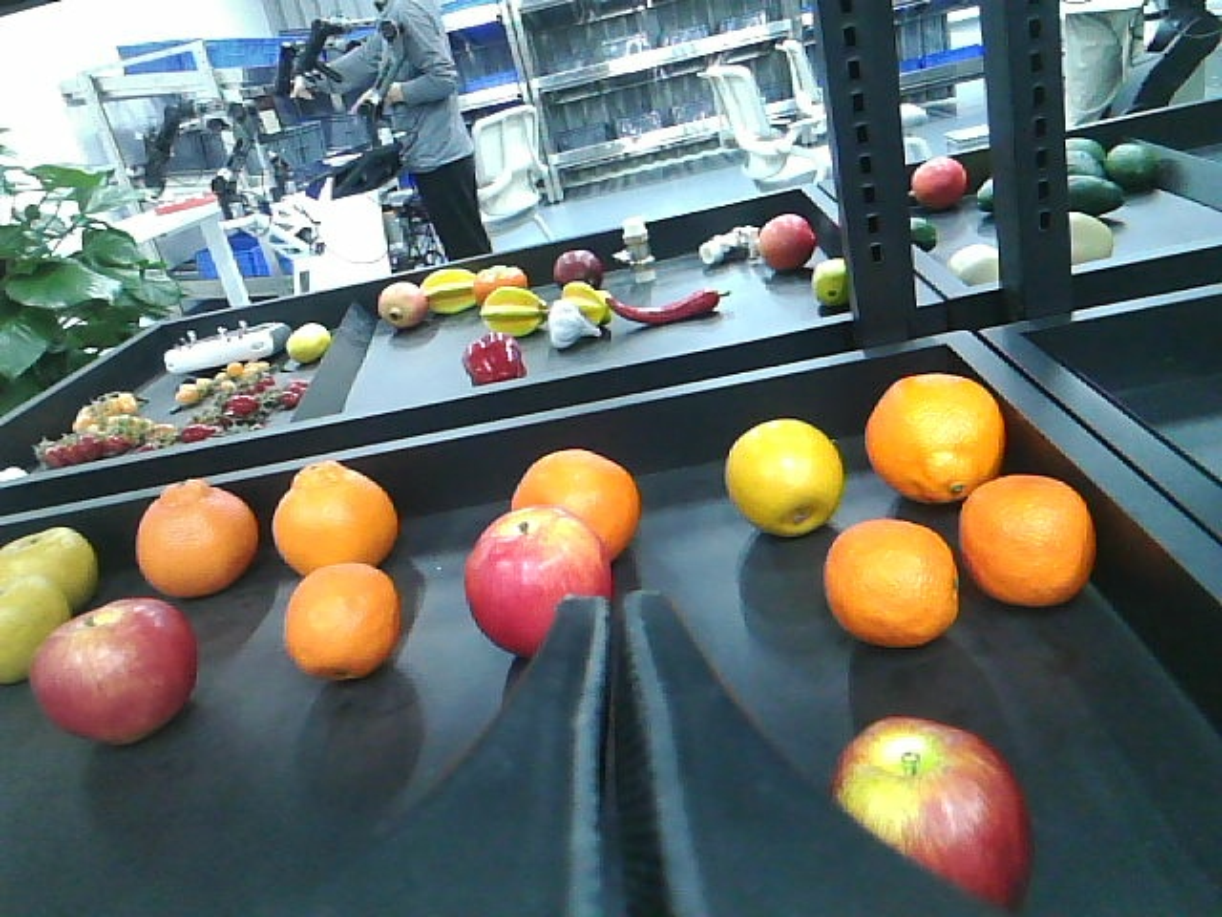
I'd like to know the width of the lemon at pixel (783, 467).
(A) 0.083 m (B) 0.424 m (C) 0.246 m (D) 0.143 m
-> A
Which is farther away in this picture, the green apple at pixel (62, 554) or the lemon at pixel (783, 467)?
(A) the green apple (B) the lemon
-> A
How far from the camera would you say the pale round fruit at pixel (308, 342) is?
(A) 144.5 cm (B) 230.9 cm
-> A
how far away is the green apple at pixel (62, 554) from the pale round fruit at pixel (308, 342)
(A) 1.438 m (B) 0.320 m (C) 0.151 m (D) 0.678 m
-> D
